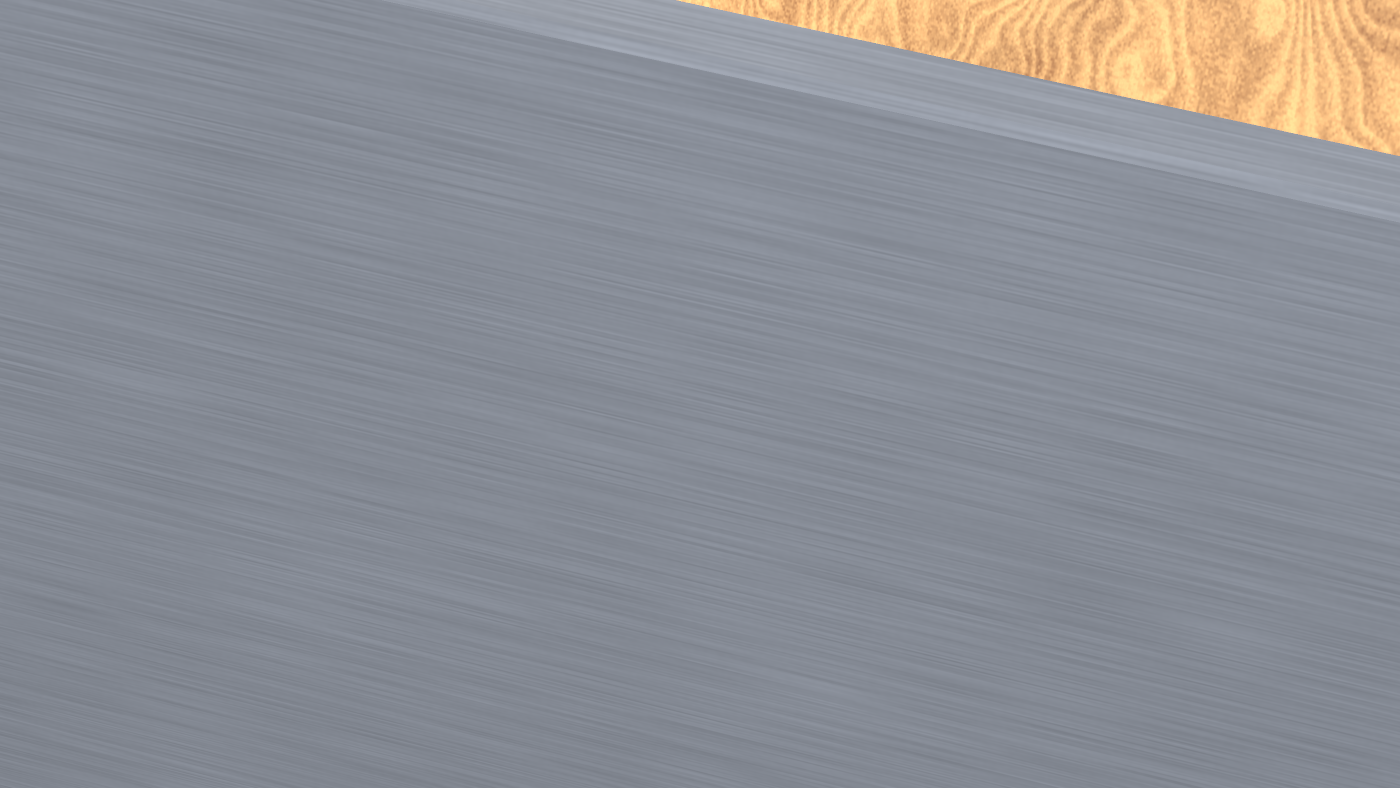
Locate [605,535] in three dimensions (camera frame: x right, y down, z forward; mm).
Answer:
(-10, 15, 317)

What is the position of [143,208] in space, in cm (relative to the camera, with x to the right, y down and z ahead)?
(-5.6, -1.9, 29.5)

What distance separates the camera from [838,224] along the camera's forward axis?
27.1 cm

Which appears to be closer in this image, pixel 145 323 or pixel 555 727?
pixel 145 323

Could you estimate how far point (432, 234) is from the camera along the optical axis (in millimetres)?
287

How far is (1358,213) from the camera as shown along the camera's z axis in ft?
0.83

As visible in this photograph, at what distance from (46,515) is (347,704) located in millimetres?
44

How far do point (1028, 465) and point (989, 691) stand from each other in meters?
0.04

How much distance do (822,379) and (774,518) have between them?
24 millimetres

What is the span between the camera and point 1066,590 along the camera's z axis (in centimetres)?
30.4

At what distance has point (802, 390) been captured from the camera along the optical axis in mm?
290

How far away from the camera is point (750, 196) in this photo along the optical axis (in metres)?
0.27

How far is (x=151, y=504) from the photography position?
1.100 feet

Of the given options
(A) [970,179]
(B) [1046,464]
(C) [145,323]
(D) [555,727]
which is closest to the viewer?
(A) [970,179]

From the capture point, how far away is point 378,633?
13.52 inches

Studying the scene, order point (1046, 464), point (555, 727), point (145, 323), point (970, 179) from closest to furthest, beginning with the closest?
point (970, 179), point (1046, 464), point (145, 323), point (555, 727)

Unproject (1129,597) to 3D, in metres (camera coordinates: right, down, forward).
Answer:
(0.044, 0.021, 0.302)

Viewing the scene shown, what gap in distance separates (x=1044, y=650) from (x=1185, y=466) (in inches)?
1.43

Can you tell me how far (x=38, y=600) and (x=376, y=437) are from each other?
6.6 centimetres

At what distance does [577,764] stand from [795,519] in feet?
0.20

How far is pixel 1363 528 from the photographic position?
0.28 metres

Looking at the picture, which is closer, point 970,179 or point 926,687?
point 970,179

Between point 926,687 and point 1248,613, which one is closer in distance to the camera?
point 1248,613
